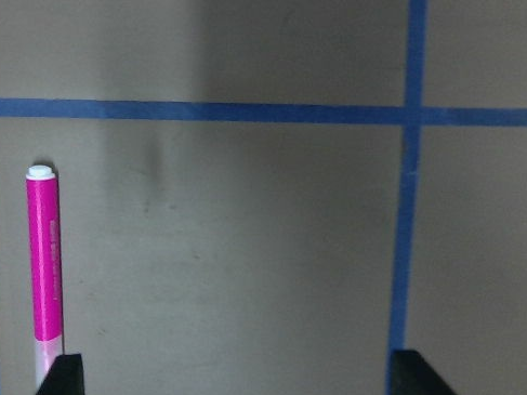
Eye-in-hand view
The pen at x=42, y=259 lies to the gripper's left.
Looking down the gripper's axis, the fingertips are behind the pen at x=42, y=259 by 0.122 m.
